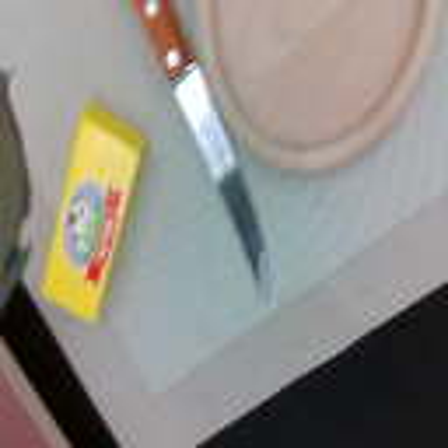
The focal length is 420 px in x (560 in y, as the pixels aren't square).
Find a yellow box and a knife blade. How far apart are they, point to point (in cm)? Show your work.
Yellow box: pixel (106, 162), depth ~ 24.0 cm
Knife blade: pixel (194, 96), depth ~ 24.1 cm
Difference in the image plane ~ 5.7 cm
Depth difference = 24.1 - 24.0 = 0.1 cm
Straight-line distance = sqrt(difference in the image plane**2 + depth difference**2) = sqrt(5.7**2 + 0.1**2) = 5.7 cm
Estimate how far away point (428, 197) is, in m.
0.261
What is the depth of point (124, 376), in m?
0.302
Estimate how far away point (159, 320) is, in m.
0.290
